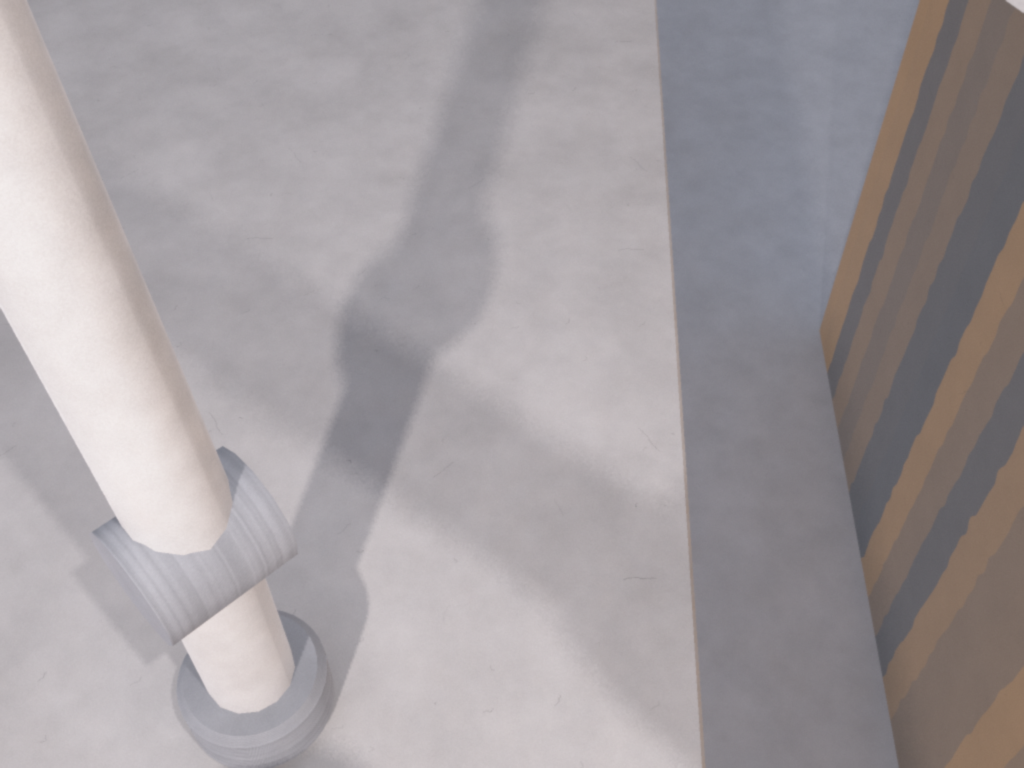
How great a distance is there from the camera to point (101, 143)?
2.737ft

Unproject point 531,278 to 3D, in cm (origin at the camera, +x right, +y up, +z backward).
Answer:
(1.3, 7.2, -73.3)

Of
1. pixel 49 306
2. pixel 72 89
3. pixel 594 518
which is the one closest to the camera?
pixel 49 306

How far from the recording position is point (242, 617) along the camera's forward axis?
440 millimetres

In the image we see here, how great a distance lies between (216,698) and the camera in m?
0.492

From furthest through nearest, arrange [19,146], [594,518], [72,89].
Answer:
[72,89] → [594,518] → [19,146]

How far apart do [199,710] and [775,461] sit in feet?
3.638

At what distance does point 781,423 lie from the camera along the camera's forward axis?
5.009 feet

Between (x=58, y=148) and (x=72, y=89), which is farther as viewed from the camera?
(x=72, y=89)

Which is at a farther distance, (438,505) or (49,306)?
(438,505)

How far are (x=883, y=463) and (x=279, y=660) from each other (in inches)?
38.85

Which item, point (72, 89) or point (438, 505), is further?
point (72, 89)

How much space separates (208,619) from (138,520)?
0.057m

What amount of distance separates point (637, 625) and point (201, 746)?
0.736 feet

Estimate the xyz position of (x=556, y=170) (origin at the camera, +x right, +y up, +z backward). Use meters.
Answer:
(0.033, 0.160, -0.808)

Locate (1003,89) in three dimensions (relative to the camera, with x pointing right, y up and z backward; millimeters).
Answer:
(449, 269, -984)

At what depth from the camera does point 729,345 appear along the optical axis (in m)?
1.625

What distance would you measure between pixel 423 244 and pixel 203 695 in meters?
0.360

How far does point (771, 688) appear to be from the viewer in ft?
4.163

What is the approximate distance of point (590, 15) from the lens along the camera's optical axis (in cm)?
94.8

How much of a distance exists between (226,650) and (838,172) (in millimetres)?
1667

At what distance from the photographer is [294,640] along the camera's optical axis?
52.1cm

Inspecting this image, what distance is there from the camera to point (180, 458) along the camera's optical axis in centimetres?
37.1
